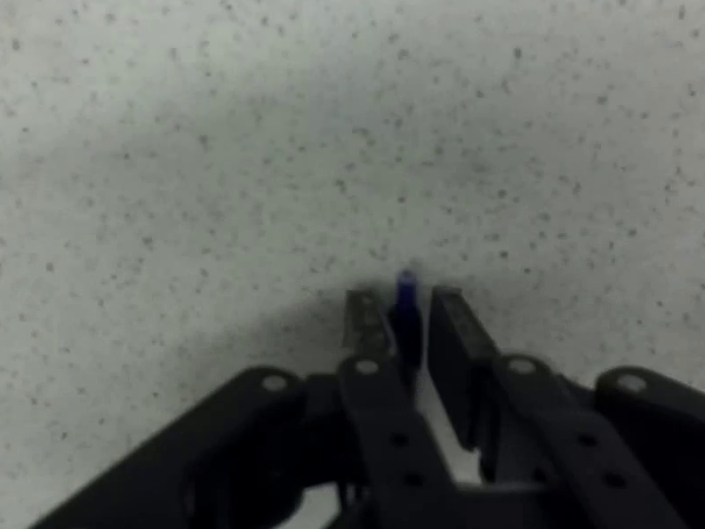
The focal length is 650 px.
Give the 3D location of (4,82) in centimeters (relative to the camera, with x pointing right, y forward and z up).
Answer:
(-8.2, 14.6, 4.3)

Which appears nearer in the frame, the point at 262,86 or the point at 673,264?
the point at 262,86

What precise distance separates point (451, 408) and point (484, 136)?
0.066 meters

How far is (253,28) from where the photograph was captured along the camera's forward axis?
0.482ft

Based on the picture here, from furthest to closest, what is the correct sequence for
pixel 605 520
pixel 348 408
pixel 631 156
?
1. pixel 631 156
2. pixel 348 408
3. pixel 605 520

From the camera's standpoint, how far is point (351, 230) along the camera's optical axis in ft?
0.556

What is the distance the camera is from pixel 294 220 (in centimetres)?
16.7

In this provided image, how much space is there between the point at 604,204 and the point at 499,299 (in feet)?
0.117

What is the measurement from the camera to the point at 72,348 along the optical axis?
0.576ft

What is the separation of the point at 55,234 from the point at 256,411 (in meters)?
0.085

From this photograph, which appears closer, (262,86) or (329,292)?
(262,86)

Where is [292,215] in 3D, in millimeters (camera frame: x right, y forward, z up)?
(-15, 166, 13)

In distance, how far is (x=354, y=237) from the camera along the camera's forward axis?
0.170 metres

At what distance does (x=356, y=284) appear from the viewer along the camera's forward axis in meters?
0.176

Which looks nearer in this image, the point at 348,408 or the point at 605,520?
the point at 605,520

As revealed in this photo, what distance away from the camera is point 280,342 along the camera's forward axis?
0.181m

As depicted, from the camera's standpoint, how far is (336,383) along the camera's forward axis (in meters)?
0.126

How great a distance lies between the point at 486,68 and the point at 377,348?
2.80 inches

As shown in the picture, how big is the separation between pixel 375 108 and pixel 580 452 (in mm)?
91

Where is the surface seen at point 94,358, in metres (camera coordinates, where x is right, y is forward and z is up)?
(-0.073, 0.178, -0.027)

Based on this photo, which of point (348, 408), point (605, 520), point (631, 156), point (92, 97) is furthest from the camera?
point (631, 156)

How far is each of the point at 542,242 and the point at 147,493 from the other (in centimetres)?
12.2

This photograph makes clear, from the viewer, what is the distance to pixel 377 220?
0.169 metres
